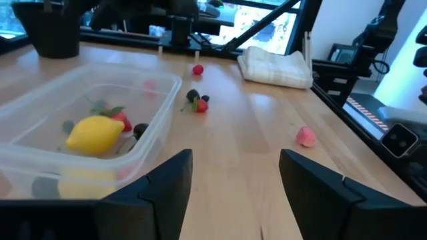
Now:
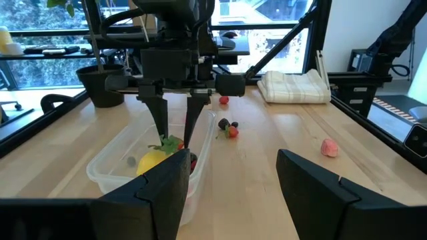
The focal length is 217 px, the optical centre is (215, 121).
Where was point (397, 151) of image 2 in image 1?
[372, 148]
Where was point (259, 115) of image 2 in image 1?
[235, 91]
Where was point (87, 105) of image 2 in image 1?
[28, 51]
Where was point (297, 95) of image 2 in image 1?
[278, 75]
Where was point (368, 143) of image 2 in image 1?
[344, 136]
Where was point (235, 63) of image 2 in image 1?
[217, 33]
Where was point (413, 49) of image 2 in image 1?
[387, 52]
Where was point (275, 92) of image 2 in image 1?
[256, 69]
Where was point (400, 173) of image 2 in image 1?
[373, 171]
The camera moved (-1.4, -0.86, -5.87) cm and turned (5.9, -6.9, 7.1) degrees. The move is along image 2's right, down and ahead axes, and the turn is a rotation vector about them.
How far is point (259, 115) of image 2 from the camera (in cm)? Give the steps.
In image 1: (235, 91)
Lens distortion: small
Without the rotation = (235, 91) rotated by (-5.9, 6.9, -7.1) degrees = (259, 109)
Disparity in y = 109 - 115 = -6 px, too small to triangulate
Estimated depth ≈ 51.9 cm
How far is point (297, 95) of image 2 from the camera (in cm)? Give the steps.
In image 1: (278, 75)
Lens distortion: small
Without the rotation = (278, 75) rotated by (-5.9, 6.9, -7.1) degrees = (301, 87)
Disparity in y = 87 - 95 = -8 px, too small to triangulate
Estimated depth ≈ 55.4 cm
